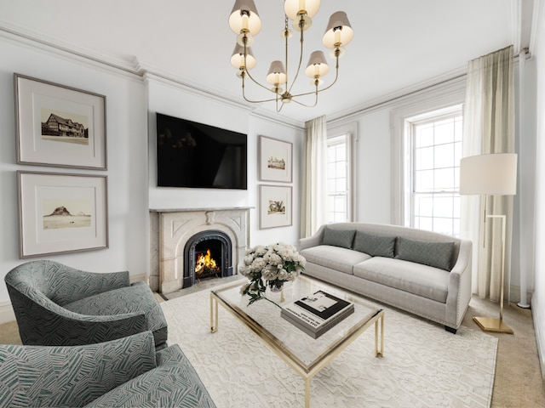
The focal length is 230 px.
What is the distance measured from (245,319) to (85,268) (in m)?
2.31

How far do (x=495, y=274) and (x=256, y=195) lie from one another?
11.7 ft

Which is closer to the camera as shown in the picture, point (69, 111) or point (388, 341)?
point (388, 341)

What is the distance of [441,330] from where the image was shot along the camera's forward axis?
2.16m

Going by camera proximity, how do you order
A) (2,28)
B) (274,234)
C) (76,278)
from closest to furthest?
(76,278) → (2,28) → (274,234)

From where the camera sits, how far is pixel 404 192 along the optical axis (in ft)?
12.1

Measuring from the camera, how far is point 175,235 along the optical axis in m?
3.19

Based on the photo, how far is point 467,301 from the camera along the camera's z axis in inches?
92.8

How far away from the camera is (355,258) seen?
3018 mm

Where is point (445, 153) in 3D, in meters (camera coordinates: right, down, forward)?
(2.60, -0.76, 3.40)

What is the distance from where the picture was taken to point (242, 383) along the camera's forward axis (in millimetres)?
1577

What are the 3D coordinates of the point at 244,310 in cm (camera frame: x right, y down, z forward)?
(-22, 84, 179)

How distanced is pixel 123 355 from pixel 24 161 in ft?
8.61

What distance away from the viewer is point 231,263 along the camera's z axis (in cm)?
383

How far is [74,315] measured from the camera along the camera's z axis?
127 cm

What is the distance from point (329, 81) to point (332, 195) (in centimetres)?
228

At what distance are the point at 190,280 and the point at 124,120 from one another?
7.72ft

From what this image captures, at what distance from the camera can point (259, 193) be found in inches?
174

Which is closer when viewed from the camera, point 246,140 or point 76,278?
point 76,278

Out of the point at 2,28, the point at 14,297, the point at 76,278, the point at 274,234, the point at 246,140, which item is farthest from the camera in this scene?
the point at 274,234

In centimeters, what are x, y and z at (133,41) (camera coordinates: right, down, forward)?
(-154, -180, 251)

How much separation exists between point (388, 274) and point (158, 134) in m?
3.35

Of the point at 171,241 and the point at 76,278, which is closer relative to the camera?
the point at 76,278
